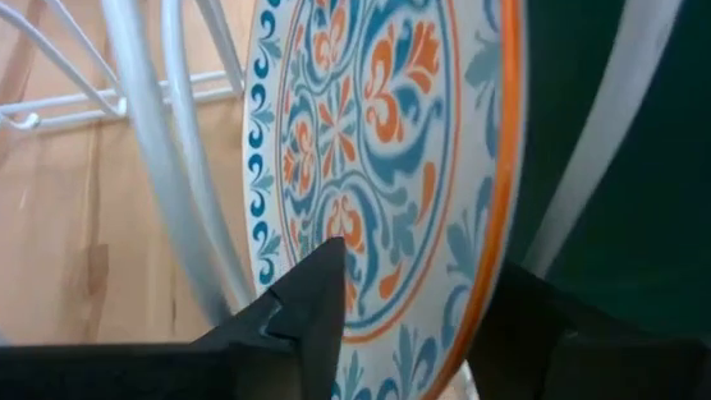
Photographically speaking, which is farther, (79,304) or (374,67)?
(79,304)

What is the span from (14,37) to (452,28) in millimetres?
402

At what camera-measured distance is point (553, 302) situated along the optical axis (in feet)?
0.23

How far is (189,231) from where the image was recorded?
0.08 meters

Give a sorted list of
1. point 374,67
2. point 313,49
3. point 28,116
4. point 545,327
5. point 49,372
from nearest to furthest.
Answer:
1. point 49,372
2. point 545,327
3. point 374,67
4. point 313,49
5. point 28,116

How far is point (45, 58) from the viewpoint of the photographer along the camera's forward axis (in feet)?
1.05

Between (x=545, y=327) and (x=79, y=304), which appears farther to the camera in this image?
(x=79, y=304)

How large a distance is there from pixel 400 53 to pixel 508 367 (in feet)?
0.23

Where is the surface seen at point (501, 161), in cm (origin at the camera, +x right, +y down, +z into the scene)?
(2.3, -0.6, 6.6)

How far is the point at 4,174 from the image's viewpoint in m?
0.26

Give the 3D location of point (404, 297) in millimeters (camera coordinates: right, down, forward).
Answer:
(11, 22, 96)

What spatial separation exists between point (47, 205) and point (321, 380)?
24.2 centimetres

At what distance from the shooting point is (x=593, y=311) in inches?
2.63

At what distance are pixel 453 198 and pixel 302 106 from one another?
10.1cm

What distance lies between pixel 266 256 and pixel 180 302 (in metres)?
0.06

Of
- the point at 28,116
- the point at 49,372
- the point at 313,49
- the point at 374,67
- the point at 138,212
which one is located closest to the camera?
the point at 49,372

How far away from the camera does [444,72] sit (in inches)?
3.17

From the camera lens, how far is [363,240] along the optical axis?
0.12 metres

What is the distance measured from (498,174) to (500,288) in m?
0.02

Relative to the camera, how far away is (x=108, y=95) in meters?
0.29

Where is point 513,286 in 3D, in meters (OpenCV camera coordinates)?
(0.029, 0.016, 0.076)

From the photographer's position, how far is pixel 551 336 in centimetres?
6.0

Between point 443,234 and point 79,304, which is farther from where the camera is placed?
point 79,304
